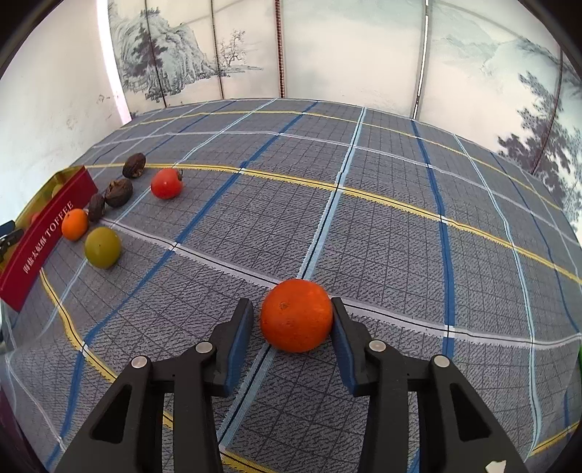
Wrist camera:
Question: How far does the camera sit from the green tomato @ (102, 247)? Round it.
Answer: 5 inches

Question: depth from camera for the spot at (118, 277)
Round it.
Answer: 6 inches

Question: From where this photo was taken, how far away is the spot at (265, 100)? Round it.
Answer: 17 inches

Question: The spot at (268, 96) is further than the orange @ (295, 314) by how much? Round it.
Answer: 27 inches

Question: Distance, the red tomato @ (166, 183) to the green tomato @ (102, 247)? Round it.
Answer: 3 inches

